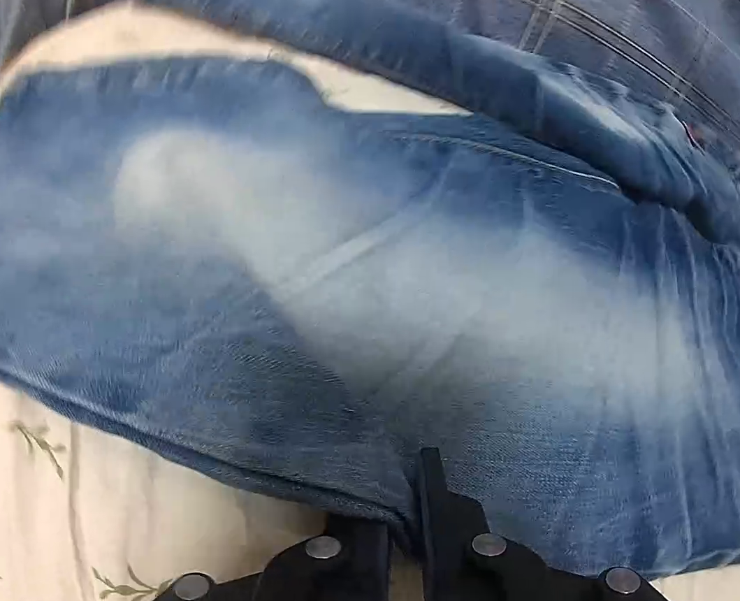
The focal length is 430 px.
**Question:** Checking: how far is the spot at pixel <316, 562> from my camera right now? Measure in centimeters. No need to be exact.
**Answer:** about 7 cm

**Question:** Checking: how far is the spot at pixel <271, 185> from my camera right now? Measure in centimeters. No need to be exact.
**Answer:** about 12 cm

**Question:** Checking: how far is the spot at pixel <212, 158> from my camera right now? Measure in centimeters. No need to be exact.
**Answer:** about 12 cm

**Question:** Checking: how far is the spot at pixel <623, 336> from my camera right now? Measure in centimeters. No need to be exact.
**Answer:** about 13 cm

**Question:** Checking: how far is the spot at pixel <462, 363> from my camera right now? Measure in centimeters. No need to be exact.
**Answer:** about 11 cm

**Question:** Checking: how far is the spot at pixel <463, 181> from my camera right now? Measure in centimeters. No need to be exact.
**Answer:** about 14 cm

**Question:** Based on this photo, what's the distance between the spot at pixel <462, 363> and the spot at pixel <623, 336>? Measure in centimeters. No need to be exact.
**Answer:** about 7 cm

